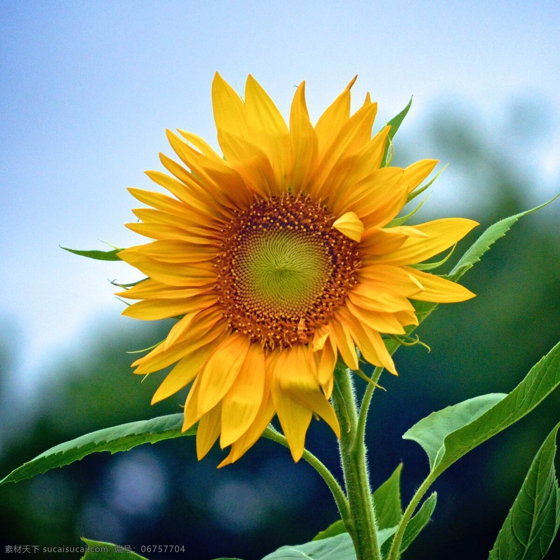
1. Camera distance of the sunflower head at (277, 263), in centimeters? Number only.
46.9
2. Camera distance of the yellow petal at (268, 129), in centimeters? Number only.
43.4
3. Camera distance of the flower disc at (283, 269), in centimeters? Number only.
46.7
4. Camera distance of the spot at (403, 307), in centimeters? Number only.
41.3
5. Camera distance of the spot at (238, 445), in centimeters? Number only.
42.3
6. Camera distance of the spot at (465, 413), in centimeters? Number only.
52.6
